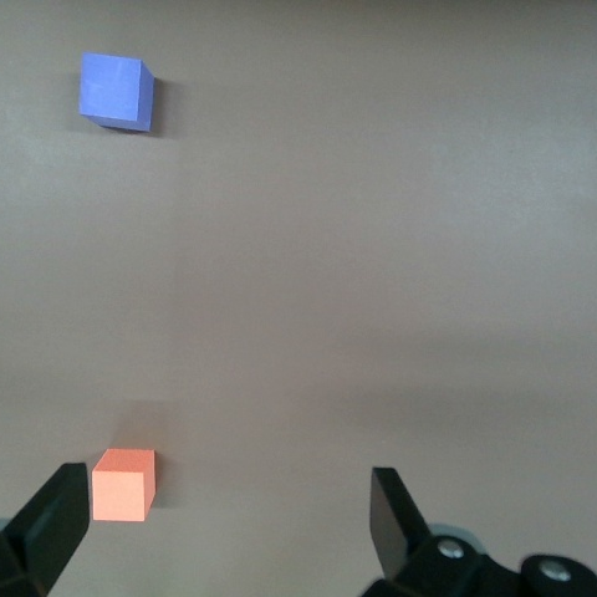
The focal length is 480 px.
Do we move right or left to line up with the orange block seen at (x=122, y=475)? left
The gripper should point straight at the blue block seen at (x=117, y=83). How far must it move in each in-plane direction? left by 135 millimeters, up by 239 millimeters
Seen from my wrist camera, is the orange block seen at (x=122, y=475) above or below my line, and how far? down by 188 millimeters
